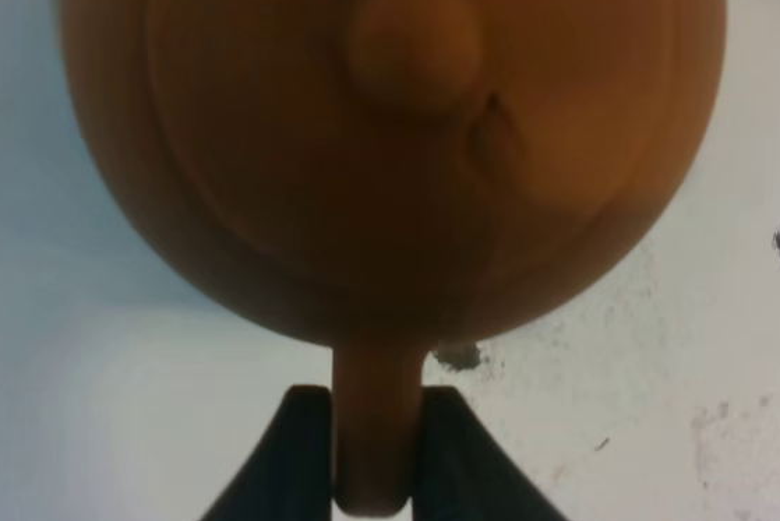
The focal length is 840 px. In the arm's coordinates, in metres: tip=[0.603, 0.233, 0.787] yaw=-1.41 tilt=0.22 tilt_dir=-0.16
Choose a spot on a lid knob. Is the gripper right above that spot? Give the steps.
Lid knob: pixel (417, 43)
Going straight down, the gripper lands at: (379, 417)
Gap right in the picture ≈ 0.003 m
Gap up in the picture ≈ 0.053 m
Picture right, in the arm's axes = (cos(yaw), sin(yaw)) = (cos(-1.41), sin(-1.41)) = (0.160, -0.987)
Picture up, in the arm's axes = (-sin(yaw), cos(yaw)) = (0.987, 0.160)
Move = gap right · picture right + gap up · picture up = 0.003 · (0.160, -0.987) + 0.053 · (0.987, 0.160) = (0.053, 0.006) m
Goal = tip + move = (0.603, 0.233) + (0.053, 0.006) = (0.656, 0.239) m
Length of the move = √(0.053² + 0.006²) = 0.053 m
Lined up (within 0.02 m)? 0.053 ≥ 0.02, so no
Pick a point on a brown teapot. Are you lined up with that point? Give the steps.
Brown teapot: pixel (391, 108)
Going straight down, the gripper lands at: (379, 417)
Gap right in the picture ≈ -0.001 m
Gap up in the picture ≈ 0.047 m
Picture right, in the arm's axes = (cos(yaw), sin(yaw)) = (cos(-1.41), sin(-1.41)) = (0.160, -0.987)
Picture up, in the arm's axes = (-sin(yaw), cos(yaw)) = (0.987, 0.160)
Move = gap right · picture right + gap up · picture up = -0.001 · (0.160, -0.987) + 0.047 · (0.987, 0.160) = (0.046, 0.009) m
Goal = tip + move = (0.603, 0.233) + (0.046, 0.009) = (0.649, 0.242) m
Length of the move = √(0.046² + 0.009²) = 0.047 m
Lined up (within 0.02 m)? 0.047 ≥ 0.02, so no
